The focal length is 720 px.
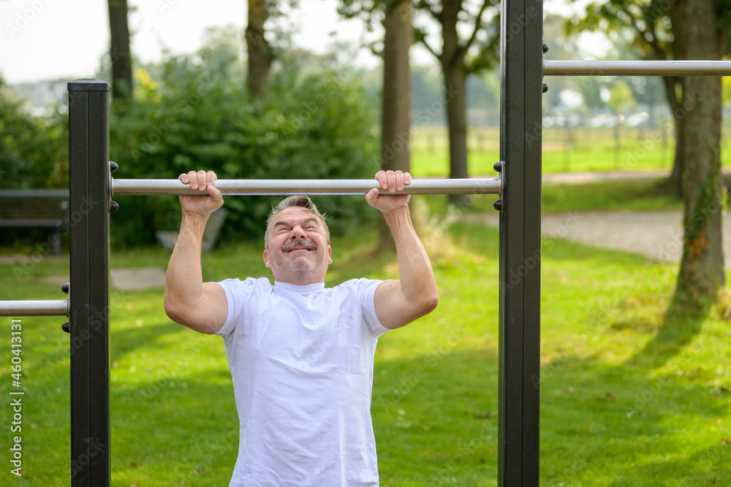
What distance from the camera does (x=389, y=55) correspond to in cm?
996

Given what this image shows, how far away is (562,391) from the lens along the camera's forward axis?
5.43 metres

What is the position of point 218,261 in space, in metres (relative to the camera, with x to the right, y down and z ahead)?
(-2.17, 0.27, 10.60)

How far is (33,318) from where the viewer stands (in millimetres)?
7551

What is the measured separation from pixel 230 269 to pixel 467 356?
14.8 feet

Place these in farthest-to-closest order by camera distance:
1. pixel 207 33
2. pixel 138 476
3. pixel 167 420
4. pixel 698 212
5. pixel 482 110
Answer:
pixel 482 110
pixel 207 33
pixel 698 212
pixel 167 420
pixel 138 476

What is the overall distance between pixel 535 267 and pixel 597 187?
19.7m

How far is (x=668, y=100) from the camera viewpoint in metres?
16.5

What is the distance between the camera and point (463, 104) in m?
16.7

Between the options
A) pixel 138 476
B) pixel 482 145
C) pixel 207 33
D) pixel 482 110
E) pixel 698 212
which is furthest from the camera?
pixel 482 110

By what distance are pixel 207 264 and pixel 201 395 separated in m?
5.26

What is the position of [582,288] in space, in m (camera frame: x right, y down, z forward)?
(2.65, 0.55, 8.81)

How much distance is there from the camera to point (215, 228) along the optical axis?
11.1 meters

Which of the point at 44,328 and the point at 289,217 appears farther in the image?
the point at 44,328

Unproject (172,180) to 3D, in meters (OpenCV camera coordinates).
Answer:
(-0.56, -0.18, 2.08)

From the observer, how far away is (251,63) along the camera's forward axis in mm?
13828

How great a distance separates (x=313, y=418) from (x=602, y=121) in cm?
5367

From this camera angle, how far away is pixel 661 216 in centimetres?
1548

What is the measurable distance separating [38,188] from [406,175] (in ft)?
40.2

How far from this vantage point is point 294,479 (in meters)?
2.10

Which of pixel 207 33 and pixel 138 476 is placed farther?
pixel 207 33

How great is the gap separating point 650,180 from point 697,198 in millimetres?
15064
